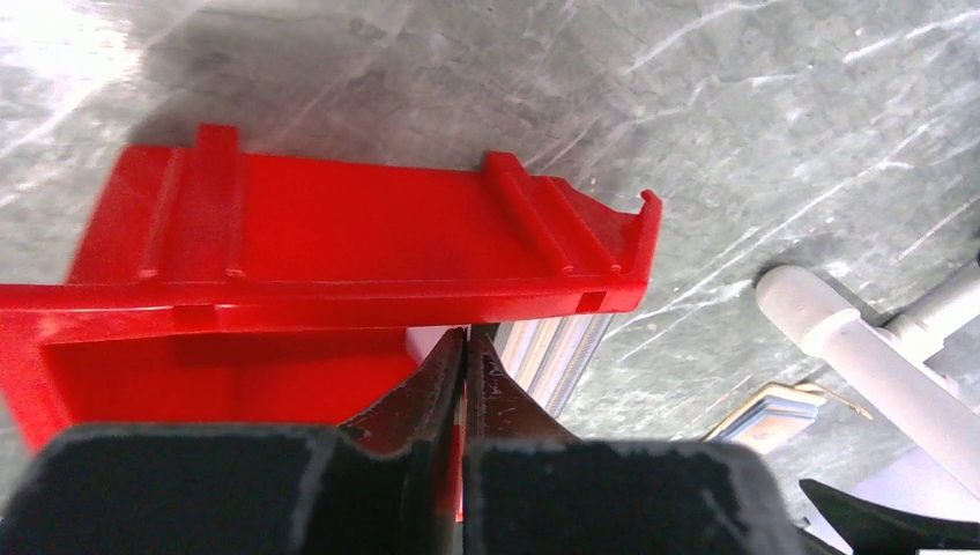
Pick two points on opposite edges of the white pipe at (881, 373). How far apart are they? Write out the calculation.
Actual span ≈ 2.5 cm
Opposite edges: (863, 396), (899, 354)
Span in pixels = √((899 − 863)² + (396 − 354)²) = 55 px
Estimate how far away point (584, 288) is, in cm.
12.7
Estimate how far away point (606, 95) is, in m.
0.181
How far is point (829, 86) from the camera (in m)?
0.211
